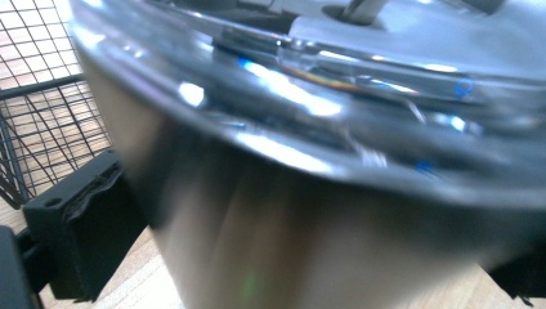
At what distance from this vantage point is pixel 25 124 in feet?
0.736

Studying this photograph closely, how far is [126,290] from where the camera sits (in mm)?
158

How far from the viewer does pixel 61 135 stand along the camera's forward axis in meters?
0.222

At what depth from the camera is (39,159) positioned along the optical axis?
0.206 metres

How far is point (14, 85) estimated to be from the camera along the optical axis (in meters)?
0.255

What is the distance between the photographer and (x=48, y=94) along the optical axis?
24.8 cm

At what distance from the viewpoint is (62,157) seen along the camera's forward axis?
21.0cm

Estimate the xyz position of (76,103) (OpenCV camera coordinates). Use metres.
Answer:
(-0.174, -0.045, 0.246)

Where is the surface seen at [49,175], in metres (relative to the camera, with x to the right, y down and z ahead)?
(-0.160, 0.015, 0.198)

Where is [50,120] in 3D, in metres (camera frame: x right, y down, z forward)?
(-0.185, -0.029, 0.230)

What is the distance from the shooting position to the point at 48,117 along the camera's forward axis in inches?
9.13

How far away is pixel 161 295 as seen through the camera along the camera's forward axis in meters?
0.158
